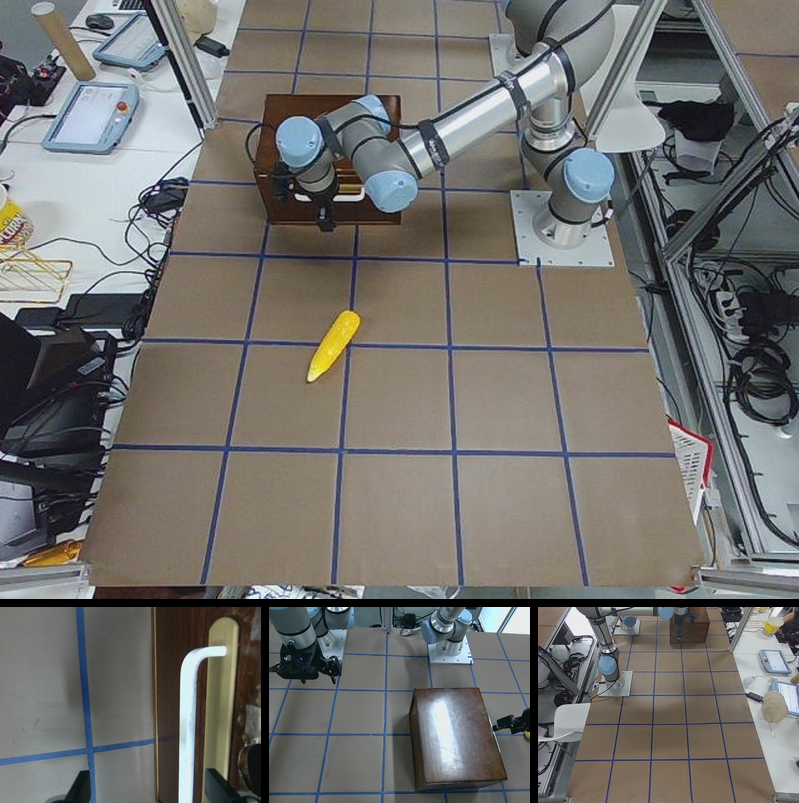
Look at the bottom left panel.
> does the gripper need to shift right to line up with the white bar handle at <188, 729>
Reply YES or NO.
YES
